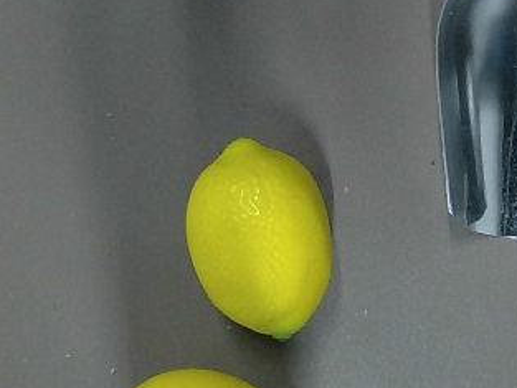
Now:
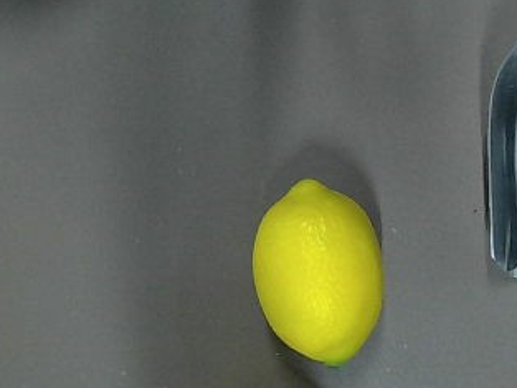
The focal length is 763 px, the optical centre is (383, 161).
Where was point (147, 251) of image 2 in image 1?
[83, 225]
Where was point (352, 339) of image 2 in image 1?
[298, 309]
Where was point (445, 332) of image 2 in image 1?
[407, 295]
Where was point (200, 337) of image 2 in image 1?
[146, 313]
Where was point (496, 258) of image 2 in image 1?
[454, 213]
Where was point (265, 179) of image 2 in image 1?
[202, 140]
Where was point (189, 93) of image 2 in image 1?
[114, 51]
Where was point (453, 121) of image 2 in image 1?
[403, 66]
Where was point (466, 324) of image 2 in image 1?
[429, 285]
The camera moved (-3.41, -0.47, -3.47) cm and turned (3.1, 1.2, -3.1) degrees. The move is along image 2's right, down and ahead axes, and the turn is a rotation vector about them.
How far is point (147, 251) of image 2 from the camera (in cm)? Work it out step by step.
Match in image 1: (83, 225)
Lens distortion: small
With the camera's turn undone = (83, 225) rotated by (-3.1, -1.2, 3.1) degrees = (58, 250)
Parallax in x = 58 - 147 = -89 px
Pixels from centre = 58 - 383 = -325 px
Depth = (focal length * move right - pixels from centre * move ahead) / parallax = (763 * (-3.41) - (-325) * (-3.47)) / (-89) = (-2601.83 - 1127.75) / (-89) = -3729.58 / (-89) = 41.9 cm
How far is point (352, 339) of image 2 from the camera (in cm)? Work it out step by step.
Match in image 1: (298, 309)
Lens distortion: small
With the camera's turn undone = (298, 309) rotated by (-3.1, -1.2, 3.1) degrees = (272, 347)
Parallax in x = 272 - 352 = -80 px
Pixels from centre = 272 - 383 = -111 px
Depth = (focal length * move right - pixels from centre * move ahead) / parallax = (763 * (-3.41) - (-111) * (-3.47)) / (-80) = (-2601.83 - 385.17) / (-80) = -2987 / (-80) = 37.3 cm
